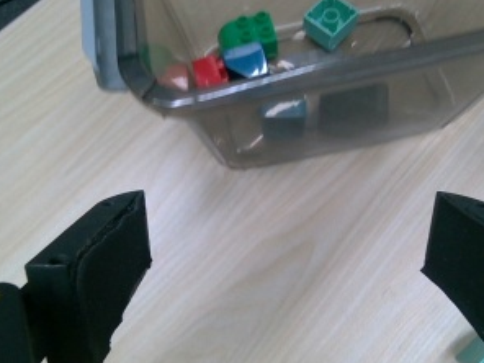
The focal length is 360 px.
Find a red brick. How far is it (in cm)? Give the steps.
Position in the image: (210, 71)
Endpoints: (195, 75), (224, 67)
Apparent size = √((224 - 195)² + (75 - 67)²) = 30 px
Actual size ≈ 2.4 cm
Distance = focal length · actual size / apparent size = 360 · 2.4 / 30 = 28.8 cm
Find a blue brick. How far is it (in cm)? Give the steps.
Position in the image: (246, 59)
Endpoints: (227, 67), (266, 55)
Apparent size = √((266 - 227)² + (67 - 55)²) = 41 px
Actual size ≈ 3.1 cm
Distance = focal length · actual size / apparent size = 360 · 3.1 / 41 = 27.2 cm
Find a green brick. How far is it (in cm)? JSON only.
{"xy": [250, 30], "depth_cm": 28.7}
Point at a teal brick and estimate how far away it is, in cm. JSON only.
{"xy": [331, 20], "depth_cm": 29.0}
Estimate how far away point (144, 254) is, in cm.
9.6
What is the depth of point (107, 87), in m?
0.180
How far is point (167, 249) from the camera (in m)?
0.266
